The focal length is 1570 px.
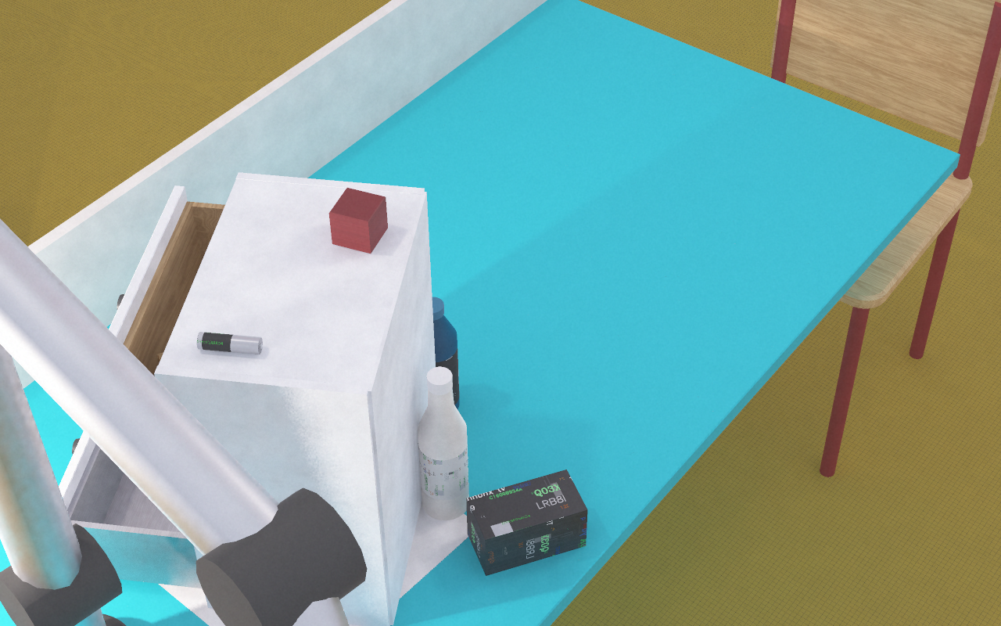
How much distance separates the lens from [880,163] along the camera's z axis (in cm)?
249.2

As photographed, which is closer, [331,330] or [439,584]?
[331,330]

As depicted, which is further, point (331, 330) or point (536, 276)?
point (536, 276)

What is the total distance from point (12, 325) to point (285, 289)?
43.8 centimetres

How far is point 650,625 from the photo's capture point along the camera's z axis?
8.828 feet

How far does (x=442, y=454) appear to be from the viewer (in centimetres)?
189.1

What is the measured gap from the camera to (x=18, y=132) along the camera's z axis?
145.98 inches

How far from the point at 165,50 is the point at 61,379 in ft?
9.19

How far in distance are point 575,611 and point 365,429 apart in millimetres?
1193

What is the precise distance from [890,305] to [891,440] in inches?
14.92

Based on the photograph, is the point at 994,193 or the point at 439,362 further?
the point at 994,193

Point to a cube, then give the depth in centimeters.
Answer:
(358, 220), 170.6 centimeters

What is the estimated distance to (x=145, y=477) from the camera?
4.163 feet

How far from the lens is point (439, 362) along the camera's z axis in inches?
79.86

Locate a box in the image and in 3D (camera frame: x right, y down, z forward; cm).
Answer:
[526,522], at (3.1, 25.1, 188.4)

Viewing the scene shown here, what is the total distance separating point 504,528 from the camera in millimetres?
1877

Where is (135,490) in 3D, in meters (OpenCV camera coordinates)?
(-0.464, 0.225, 1.999)

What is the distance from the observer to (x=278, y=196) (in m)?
1.81

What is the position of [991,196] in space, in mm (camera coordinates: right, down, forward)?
(1097, -260, 3511)
